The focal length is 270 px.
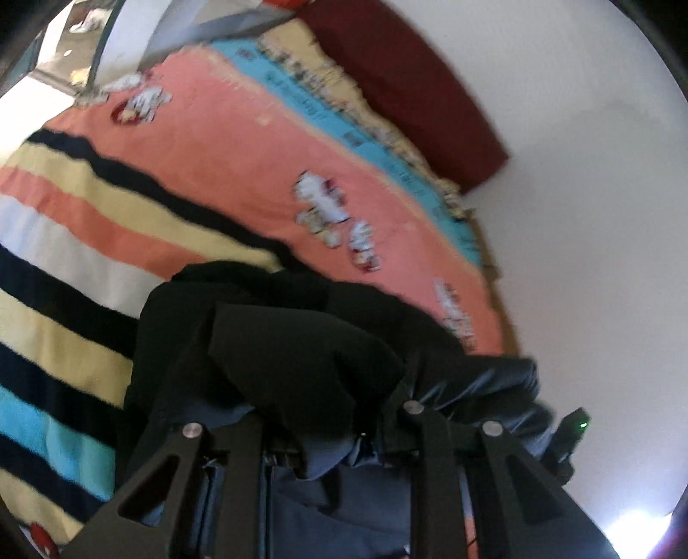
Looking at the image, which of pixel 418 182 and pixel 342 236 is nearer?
pixel 342 236

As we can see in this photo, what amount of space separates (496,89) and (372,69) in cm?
75.3

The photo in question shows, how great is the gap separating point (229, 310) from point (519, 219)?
5.021 ft

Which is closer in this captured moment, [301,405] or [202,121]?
[301,405]

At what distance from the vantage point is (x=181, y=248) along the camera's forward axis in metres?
0.250

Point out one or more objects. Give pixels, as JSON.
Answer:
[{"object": "large dark navy garment", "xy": [300, 344]}]

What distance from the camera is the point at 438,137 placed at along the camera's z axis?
1216 millimetres

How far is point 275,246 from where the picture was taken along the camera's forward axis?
363 mm

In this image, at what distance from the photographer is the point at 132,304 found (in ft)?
0.634

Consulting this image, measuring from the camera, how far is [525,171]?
1218 mm

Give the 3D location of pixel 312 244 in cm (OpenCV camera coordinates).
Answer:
(-5.0, -7.7, 44.6)

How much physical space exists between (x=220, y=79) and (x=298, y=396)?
2.293ft

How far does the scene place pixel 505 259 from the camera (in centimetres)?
117.0

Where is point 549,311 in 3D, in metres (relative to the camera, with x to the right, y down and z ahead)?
(0.901, 0.092, 0.885)

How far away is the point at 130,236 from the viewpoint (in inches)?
8.19

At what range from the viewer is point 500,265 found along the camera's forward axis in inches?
46.49

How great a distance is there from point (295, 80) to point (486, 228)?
123.9cm

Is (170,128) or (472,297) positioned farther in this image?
(472,297)
